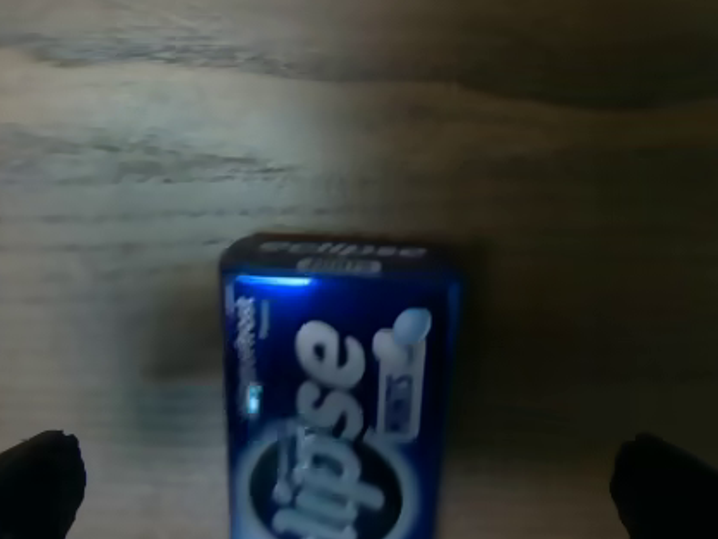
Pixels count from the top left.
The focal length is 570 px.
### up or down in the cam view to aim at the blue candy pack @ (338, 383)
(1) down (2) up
(2) up

